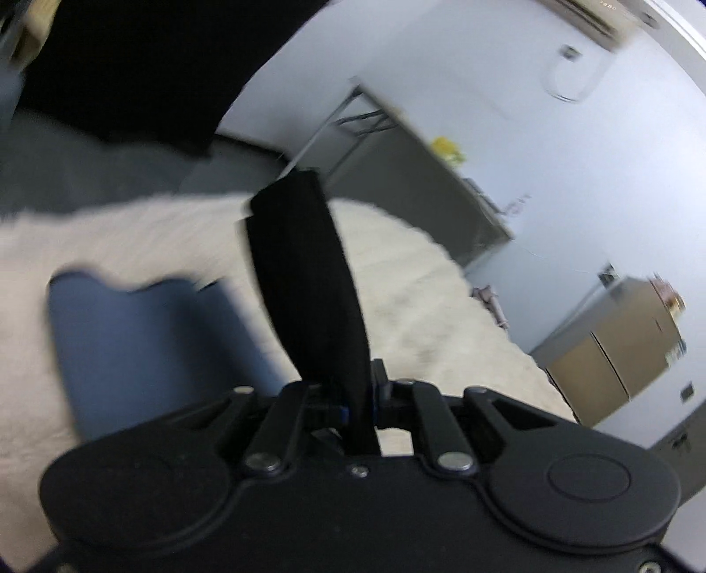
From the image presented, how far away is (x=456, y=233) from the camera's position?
1.58 meters

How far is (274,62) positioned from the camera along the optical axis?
1.30 metres

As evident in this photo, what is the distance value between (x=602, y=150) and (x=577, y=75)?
405 millimetres

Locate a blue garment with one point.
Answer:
(145, 335)

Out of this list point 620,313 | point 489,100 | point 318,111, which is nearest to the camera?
point 620,313

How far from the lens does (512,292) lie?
1.53 meters

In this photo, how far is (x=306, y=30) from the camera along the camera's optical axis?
120.2 cm

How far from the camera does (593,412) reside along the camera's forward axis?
3.549ft

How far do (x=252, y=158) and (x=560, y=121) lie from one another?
1.67m

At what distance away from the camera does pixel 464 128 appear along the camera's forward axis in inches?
56.01

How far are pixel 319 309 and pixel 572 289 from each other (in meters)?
1.68

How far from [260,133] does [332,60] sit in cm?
60.5

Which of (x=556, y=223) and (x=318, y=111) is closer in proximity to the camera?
(x=556, y=223)

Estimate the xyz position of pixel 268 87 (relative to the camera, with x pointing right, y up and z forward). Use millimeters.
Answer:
(-474, 1102, 1432)

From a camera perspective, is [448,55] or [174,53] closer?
[174,53]

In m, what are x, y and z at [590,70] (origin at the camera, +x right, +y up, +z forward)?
(1.158, 1.117, 1.010)

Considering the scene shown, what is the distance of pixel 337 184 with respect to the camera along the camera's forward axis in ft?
5.99

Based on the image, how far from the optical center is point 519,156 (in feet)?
4.38
